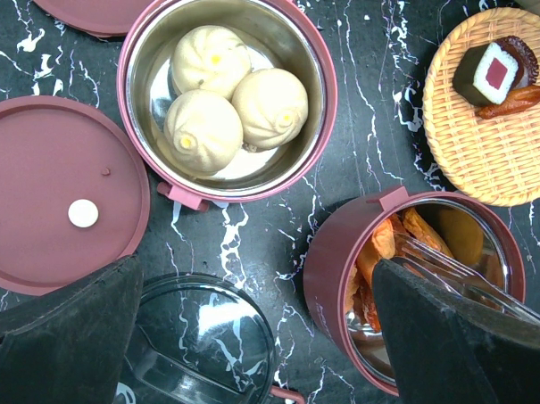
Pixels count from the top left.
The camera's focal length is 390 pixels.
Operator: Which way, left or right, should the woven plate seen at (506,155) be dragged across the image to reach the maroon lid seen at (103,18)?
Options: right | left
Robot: left
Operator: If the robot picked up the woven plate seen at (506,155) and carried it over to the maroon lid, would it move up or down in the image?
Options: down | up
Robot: up
